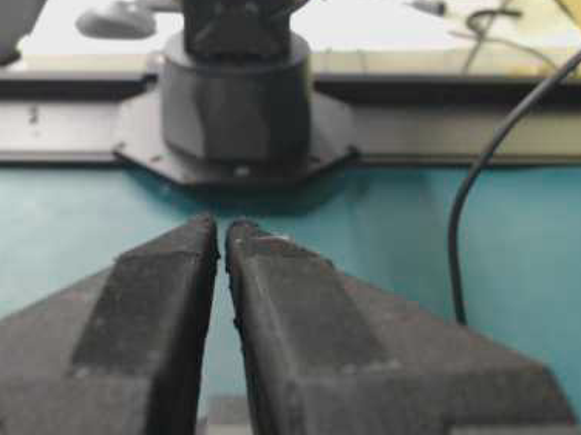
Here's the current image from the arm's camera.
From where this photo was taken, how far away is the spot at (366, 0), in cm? About 125.1 cm
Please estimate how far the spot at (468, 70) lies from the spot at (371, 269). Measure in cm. About 43.9 cm
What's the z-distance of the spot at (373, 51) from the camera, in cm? About 110.2 cm
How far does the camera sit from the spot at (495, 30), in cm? About 119.0 cm
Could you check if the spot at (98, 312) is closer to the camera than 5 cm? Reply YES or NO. NO
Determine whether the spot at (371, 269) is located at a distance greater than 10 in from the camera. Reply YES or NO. YES
